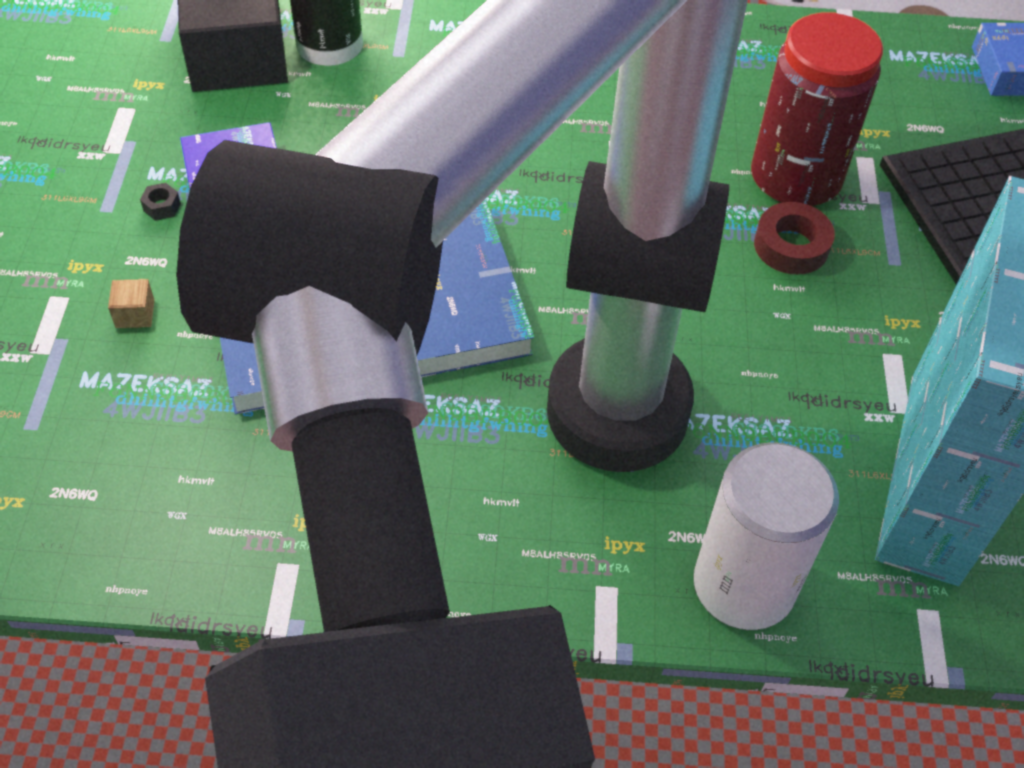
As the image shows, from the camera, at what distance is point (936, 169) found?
1.019m

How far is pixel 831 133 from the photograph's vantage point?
943 millimetres

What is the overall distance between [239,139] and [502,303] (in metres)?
0.260

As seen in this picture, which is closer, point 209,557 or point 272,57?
point 209,557

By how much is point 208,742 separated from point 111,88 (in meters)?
0.797

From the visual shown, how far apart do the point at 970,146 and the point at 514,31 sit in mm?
654

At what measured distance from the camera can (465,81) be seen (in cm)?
48.9

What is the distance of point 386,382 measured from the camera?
0.445m

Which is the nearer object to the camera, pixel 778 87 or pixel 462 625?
pixel 462 625

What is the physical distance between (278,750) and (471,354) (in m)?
0.541

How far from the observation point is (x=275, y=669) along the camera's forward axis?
38.7 cm

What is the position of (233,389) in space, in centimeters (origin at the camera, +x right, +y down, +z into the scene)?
(-19.1, 0.4, 86.8)

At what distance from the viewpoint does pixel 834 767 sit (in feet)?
4.919

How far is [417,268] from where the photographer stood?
1.544 ft

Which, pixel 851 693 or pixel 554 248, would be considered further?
pixel 554 248

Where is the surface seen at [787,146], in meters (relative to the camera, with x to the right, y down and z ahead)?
(0.210, -0.181, 0.964)

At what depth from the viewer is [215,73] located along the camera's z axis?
1058mm
